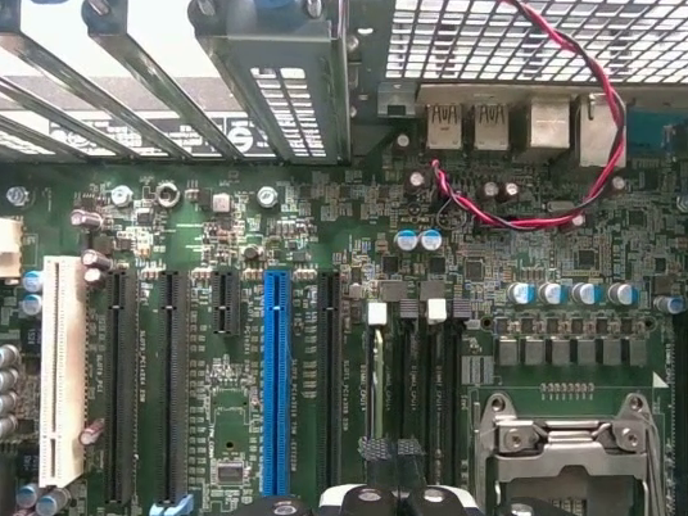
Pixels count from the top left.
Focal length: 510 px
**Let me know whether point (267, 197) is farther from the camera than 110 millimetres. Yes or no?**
Yes

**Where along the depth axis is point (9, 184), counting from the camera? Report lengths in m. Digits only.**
0.211

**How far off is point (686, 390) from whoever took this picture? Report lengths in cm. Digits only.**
19.7

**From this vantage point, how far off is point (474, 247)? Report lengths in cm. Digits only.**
20.5

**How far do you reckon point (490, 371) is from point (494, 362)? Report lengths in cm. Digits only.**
0.4

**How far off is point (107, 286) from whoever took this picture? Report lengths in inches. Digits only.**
7.8

